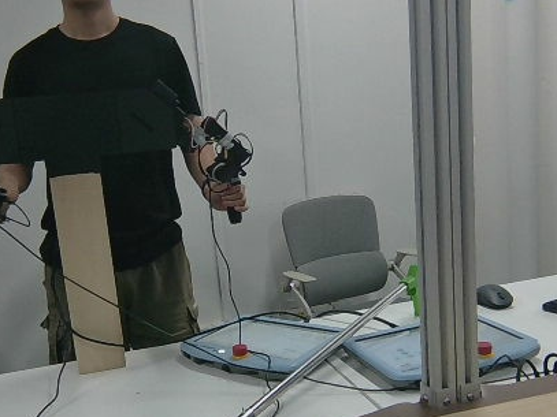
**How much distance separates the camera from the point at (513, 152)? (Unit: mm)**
It's 2754mm away.

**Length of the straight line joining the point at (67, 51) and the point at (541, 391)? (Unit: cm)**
About 130.9cm.

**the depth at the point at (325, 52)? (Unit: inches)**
107.2in or so.

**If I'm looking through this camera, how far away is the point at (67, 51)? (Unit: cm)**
About 157.2cm from the camera.

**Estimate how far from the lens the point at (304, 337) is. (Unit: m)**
That's 1.254m.

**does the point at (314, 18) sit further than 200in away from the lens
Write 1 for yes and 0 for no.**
0

